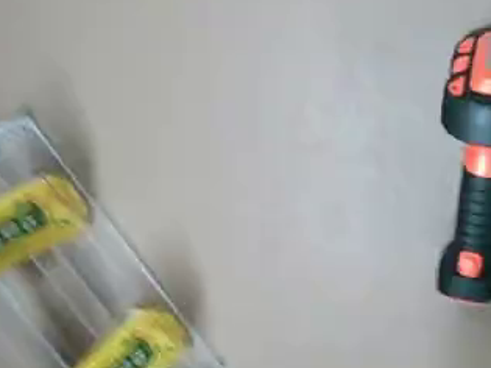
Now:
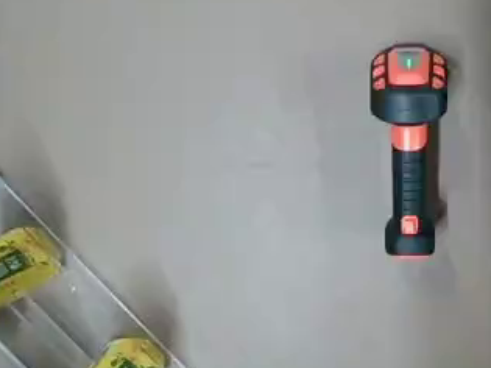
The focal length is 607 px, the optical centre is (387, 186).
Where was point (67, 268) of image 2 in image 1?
[93, 224]
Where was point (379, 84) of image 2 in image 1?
[457, 87]
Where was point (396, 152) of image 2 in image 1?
[467, 173]
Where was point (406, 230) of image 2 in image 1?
[463, 269]
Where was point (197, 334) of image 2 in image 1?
[221, 316]
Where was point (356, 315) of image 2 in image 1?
[396, 332]
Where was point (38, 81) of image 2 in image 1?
[69, 14]
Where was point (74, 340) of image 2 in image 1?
[97, 297]
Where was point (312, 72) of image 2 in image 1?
[381, 46]
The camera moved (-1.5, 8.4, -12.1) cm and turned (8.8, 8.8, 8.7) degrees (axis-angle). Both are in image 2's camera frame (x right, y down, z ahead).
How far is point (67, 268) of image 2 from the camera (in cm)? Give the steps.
Same point in image 1: (93, 224)
Lens distortion: small
With the camera's turn undone = (93, 224) rotated by (-8.8, -8.8, -8.7) degrees = (-25, 385)
Disparity in y = 385 - 268 = 117 px
Pixels from centre = 385 - 186 = 199 px
Depth = (focal length * move down - pixels from centre * move ahead) / disparity = (607 * 8.4 - 199 * (-12.1)) / 117 = (5098.8 - (-2407.9)) / 117 = 7506.7 / 117 = 64.2 cm
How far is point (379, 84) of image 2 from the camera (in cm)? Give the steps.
Same point in image 1: (457, 87)
Lens distortion: small
With the camera's turn undone = (457, 87) rotated by (-8.8, -8.8, -8.7) degrees = (355, 179)
Disparity in y = 179 - 84 = 95 px
Pixels from centre = 179 - 186 = -7 px
Depth = (focal length * move down - pixels from centre * move ahead) / disparity = (607 * 8.4 - (-7) * (-12.1)) / 95 = (5098.8 - 84.7) / 95 = 5014.1 / 95 = 52.8 cm
